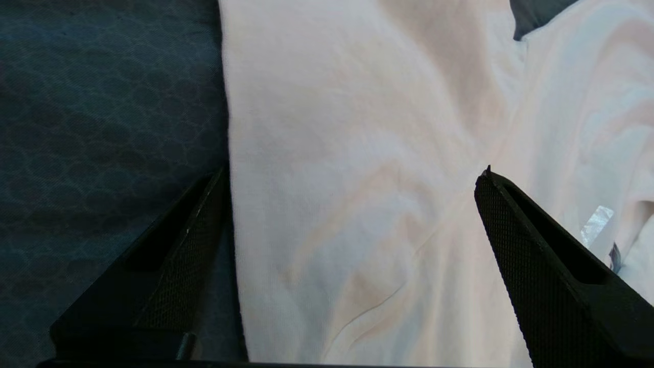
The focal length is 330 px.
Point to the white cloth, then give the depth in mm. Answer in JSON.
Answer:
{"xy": [352, 194], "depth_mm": 138}

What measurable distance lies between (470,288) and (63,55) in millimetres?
198

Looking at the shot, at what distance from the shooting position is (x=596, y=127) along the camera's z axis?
0.258m

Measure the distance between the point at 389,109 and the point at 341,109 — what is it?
0.090 feet

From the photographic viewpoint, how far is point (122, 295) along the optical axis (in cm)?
7.0

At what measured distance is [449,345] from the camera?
0.167 metres

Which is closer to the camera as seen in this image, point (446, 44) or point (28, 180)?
point (28, 180)

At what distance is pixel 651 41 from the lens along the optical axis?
321 mm

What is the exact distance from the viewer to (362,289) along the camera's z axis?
0.135 meters

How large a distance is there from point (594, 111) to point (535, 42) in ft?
0.286

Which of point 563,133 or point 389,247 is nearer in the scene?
point 389,247

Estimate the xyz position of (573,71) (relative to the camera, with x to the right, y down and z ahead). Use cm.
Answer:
(18.1, -8.7, 24.0)

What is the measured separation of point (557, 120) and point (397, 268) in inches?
6.95

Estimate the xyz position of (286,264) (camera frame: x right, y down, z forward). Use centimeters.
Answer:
(-1.4, 2.7, 12.1)

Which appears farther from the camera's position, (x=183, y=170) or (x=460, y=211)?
(x=460, y=211)

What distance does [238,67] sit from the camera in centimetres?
11.6

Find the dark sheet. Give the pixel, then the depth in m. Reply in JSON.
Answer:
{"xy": [102, 133], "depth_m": 0.097}

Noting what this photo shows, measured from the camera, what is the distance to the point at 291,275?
0.121 m

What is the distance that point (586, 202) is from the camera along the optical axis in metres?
0.233
